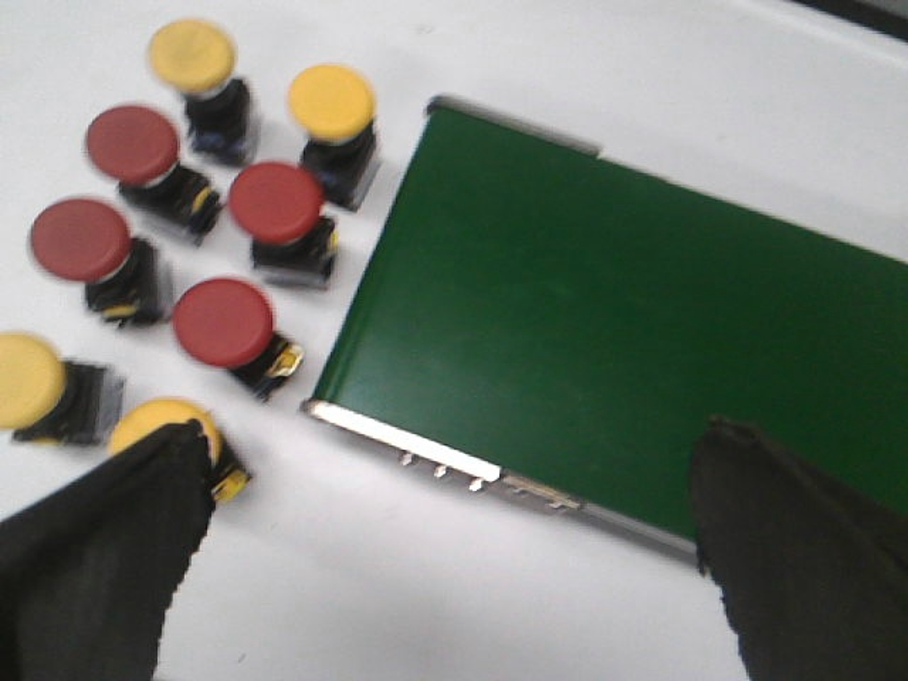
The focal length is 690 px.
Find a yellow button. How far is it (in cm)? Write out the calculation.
Location: (329, 98)
Edge pixels: (297, 119), (368, 84)
Size in pixels = √((368 - 297)² + (119 - 84)²) = 79 px
Actual size ≈ 3.5 cm
Distance from the camera = focal length · actual size / size in pixels = 690 · 3.5 / 79 = 30.6 cm
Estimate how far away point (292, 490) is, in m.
0.325
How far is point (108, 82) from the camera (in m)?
0.384
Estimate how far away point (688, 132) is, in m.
0.403
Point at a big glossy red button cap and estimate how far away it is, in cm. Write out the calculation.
Location: (222, 318)
Edge pixels: (173, 323), (273, 323)
Size in pixels = 273 - 173 = 100 px
Actual size ≈ 3.8 cm
Distance from the camera = focal length · actual size / size in pixels = 690 · 3.8 / 100 = 26.2 cm
